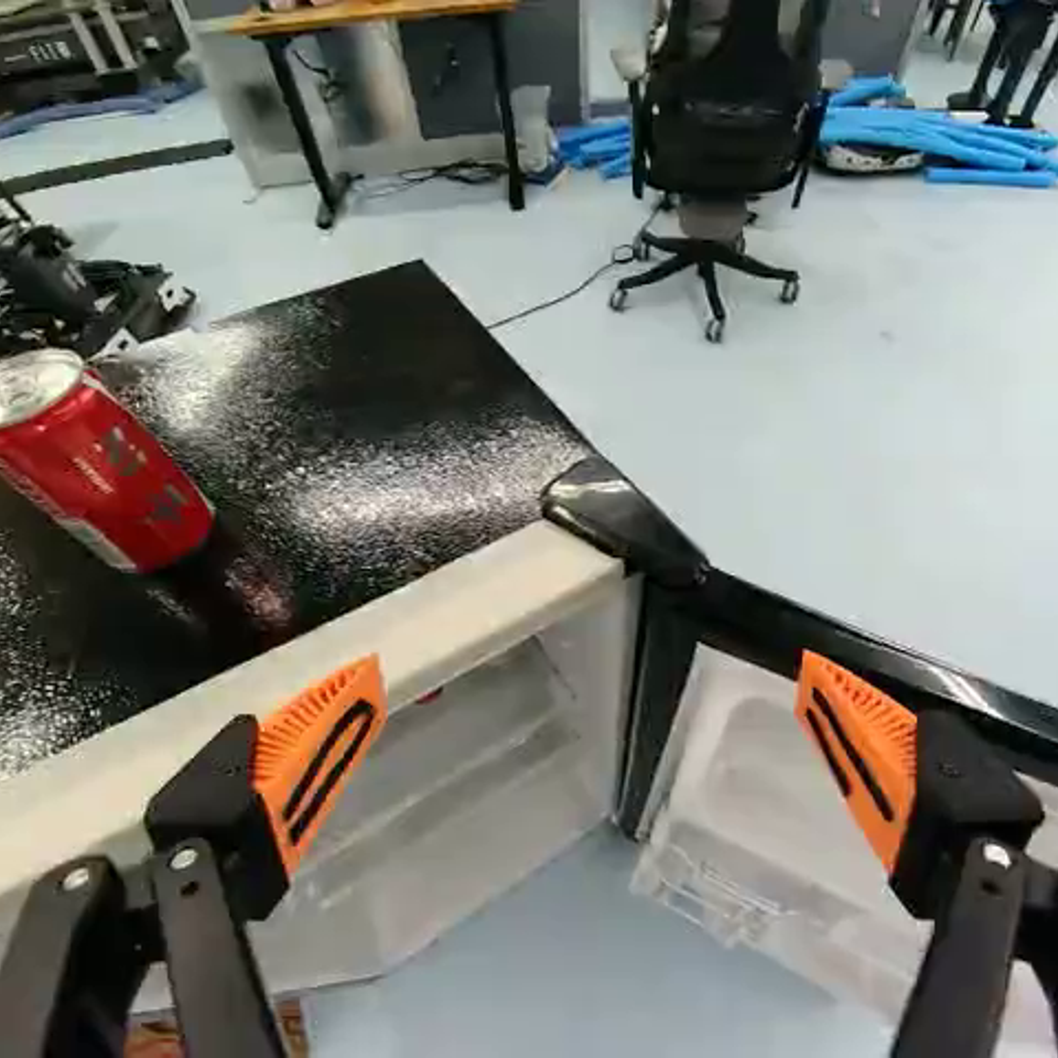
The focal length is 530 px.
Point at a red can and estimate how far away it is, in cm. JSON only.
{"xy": [38, 413], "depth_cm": 21.2}
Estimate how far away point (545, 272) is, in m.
2.068
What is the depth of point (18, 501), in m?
0.318
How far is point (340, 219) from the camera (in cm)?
238.5
